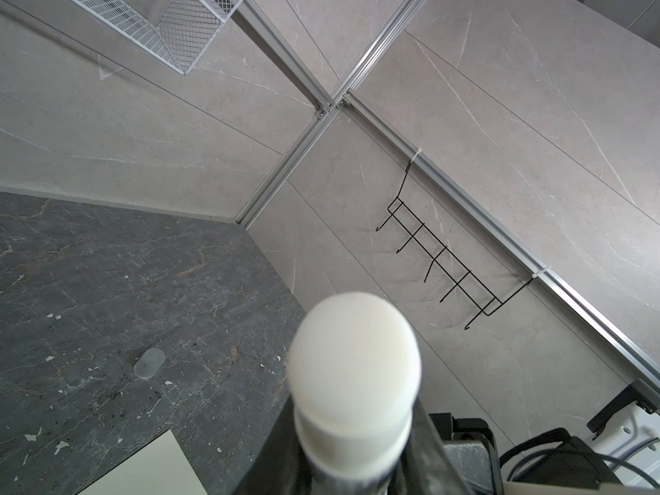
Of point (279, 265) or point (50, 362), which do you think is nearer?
point (50, 362)

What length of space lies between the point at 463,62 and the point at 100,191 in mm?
837

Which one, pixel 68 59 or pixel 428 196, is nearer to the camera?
pixel 68 59

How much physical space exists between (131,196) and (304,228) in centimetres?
40.4

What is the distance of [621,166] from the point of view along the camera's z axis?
0.510 metres

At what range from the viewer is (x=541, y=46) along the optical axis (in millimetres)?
573

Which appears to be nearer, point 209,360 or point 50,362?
point 50,362

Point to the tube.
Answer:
[354,356]

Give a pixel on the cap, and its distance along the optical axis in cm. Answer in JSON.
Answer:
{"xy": [149, 363], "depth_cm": 37.9}

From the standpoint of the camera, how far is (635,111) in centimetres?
49.9

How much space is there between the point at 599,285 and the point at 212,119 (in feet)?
2.843

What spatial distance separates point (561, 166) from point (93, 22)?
2.781ft

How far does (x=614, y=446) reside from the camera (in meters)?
0.253

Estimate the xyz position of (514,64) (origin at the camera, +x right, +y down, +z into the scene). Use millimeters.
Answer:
(436, -403, 596)

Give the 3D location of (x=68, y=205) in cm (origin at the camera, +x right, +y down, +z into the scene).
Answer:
(-42.1, -6.5, 48.6)

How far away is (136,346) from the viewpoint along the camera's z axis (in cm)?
40.2

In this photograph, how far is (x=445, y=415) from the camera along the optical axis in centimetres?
18.3

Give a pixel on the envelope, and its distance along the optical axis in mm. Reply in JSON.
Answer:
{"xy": [147, 467], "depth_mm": 322}

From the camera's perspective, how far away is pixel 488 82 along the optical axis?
0.621 m

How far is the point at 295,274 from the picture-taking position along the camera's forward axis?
2.748 ft
